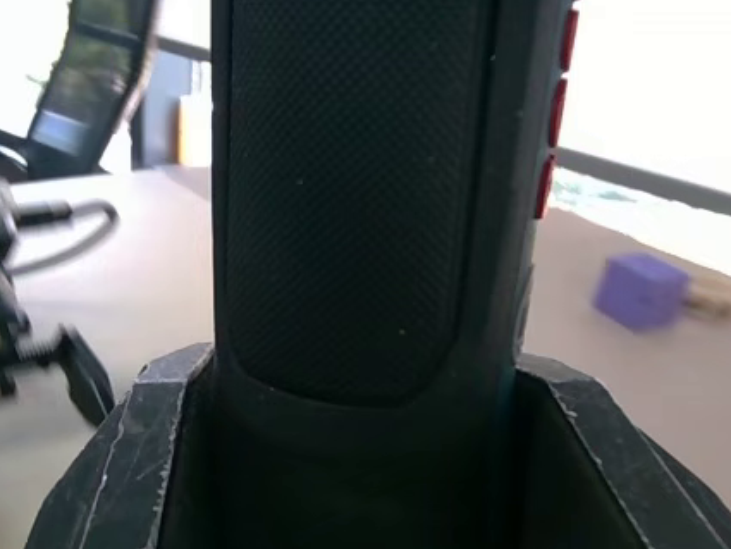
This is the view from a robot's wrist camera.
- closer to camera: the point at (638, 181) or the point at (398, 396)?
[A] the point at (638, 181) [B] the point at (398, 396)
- B
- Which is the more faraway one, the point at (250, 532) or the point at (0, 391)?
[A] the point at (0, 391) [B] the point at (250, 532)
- A
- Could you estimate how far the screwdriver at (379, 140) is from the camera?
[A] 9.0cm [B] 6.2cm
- B
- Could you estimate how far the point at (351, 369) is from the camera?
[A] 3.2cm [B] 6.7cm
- B
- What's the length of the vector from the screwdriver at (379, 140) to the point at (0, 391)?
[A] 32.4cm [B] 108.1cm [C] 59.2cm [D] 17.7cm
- A
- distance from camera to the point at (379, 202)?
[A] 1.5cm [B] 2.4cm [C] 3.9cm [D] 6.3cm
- D
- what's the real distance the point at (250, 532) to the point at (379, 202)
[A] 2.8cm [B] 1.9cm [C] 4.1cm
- C
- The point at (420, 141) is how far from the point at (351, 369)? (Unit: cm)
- 2.3cm.
